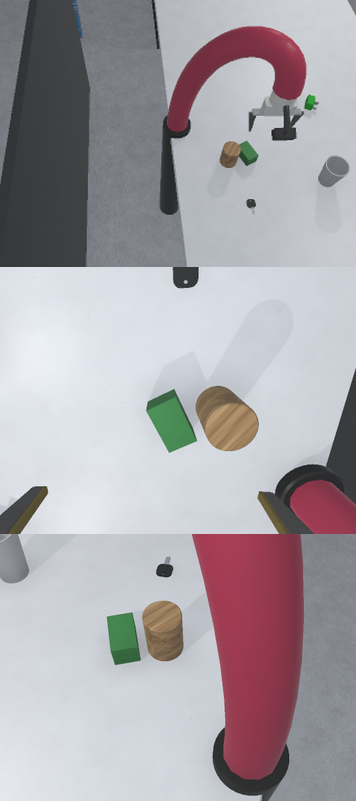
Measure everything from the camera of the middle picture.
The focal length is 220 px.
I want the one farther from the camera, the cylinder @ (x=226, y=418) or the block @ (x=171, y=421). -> the block
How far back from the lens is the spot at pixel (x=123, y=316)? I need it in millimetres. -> approx. 254 mm
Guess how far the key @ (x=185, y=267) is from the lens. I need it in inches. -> approx. 9.6 in
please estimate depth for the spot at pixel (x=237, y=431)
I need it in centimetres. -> approx. 22.4 cm
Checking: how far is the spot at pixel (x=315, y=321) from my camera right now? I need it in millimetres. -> approx. 272 mm
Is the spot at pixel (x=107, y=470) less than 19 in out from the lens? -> yes
